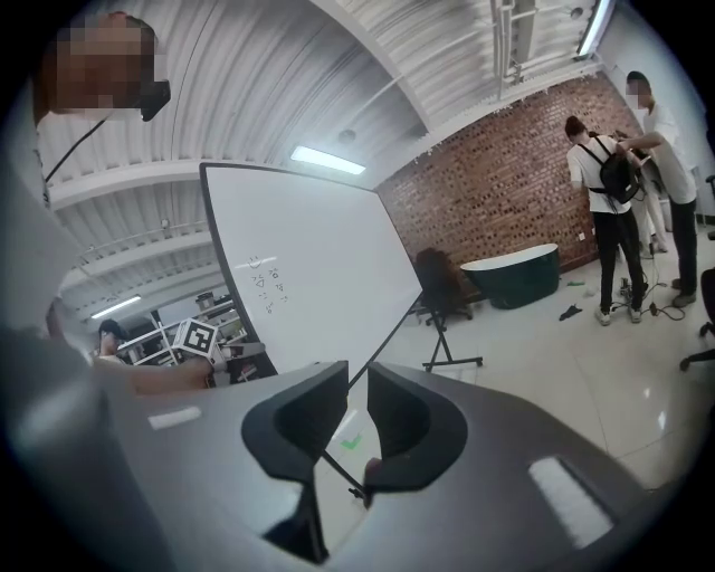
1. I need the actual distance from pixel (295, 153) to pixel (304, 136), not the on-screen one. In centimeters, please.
52.6 centimeters
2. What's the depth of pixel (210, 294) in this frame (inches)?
116.7 inches
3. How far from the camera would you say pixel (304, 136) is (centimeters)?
150.9 centimeters
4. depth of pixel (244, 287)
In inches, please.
14.9 inches
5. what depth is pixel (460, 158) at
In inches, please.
70.3 inches
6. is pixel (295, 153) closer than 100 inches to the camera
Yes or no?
yes
